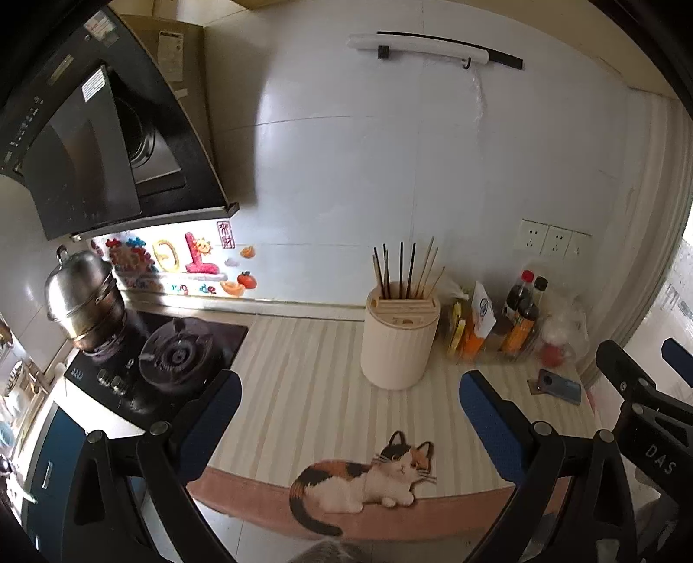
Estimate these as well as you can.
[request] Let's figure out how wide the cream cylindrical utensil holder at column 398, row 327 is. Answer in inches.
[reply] 5.3 inches
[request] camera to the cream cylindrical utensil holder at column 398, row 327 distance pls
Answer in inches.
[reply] 17.4 inches
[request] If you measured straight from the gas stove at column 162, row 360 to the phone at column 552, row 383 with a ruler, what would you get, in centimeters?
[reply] 104.3 centimeters
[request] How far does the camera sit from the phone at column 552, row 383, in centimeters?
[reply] 51.5 centimeters
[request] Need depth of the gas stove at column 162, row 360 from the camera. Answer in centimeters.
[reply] 57.1 centimeters
